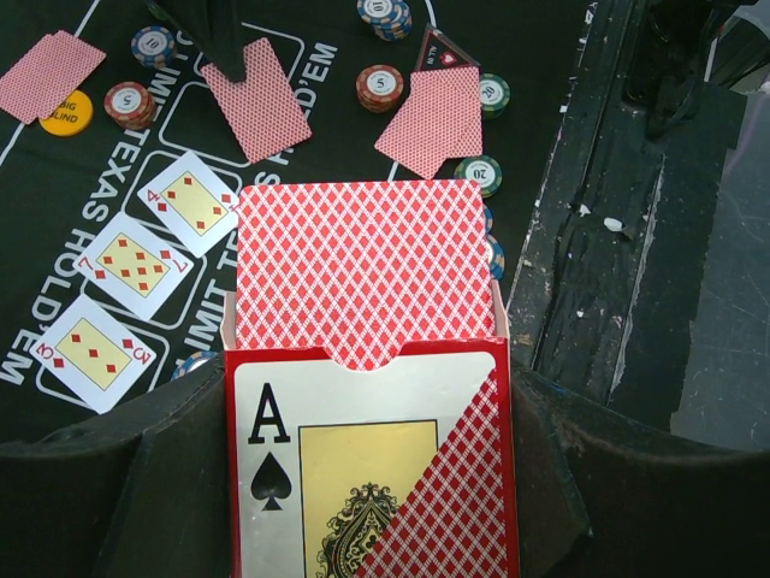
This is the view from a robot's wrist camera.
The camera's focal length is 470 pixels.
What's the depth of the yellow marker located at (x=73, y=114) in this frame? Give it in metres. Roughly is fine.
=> Approx. 0.44 m.
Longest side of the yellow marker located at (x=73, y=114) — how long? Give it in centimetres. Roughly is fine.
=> Approx. 5 cm.
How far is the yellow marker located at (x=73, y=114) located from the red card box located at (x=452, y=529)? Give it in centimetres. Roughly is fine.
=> Approx. 52 cm.
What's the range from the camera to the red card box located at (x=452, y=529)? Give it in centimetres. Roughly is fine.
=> Approx. 5 cm.
